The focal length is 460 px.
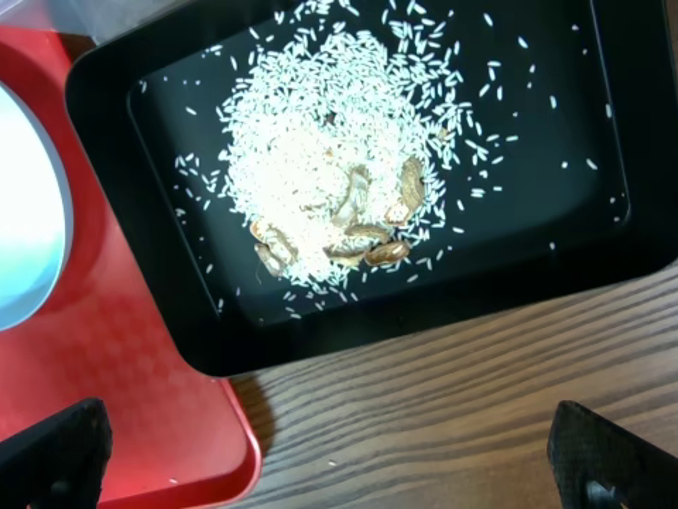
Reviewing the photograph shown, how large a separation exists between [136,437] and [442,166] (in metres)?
0.292

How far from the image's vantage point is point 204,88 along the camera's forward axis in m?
0.255

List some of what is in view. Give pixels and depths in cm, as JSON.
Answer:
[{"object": "black tray", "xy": [646, 225], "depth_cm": 23.6}]

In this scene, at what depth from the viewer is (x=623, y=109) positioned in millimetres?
224

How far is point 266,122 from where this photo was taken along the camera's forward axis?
0.836 ft

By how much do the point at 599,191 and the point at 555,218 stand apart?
0.025m

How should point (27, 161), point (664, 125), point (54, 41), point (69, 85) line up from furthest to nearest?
point (27, 161), point (54, 41), point (69, 85), point (664, 125)

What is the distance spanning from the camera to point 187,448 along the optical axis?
1.095 feet

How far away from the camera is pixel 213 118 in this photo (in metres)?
0.259

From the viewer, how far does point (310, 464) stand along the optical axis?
1.065 ft

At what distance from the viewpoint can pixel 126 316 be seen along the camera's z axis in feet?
1.012

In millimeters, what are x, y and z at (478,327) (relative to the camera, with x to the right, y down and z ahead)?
(83, 44, 276)

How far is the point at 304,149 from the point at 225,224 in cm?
6.8

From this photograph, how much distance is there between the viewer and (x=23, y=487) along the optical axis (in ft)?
0.223

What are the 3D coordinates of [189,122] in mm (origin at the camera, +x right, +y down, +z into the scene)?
(-86, -76, 262)

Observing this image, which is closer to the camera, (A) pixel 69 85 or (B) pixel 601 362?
(A) pixel 69 85

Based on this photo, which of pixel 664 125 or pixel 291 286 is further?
pixel 291 286

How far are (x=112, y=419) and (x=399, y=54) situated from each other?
31.8cm
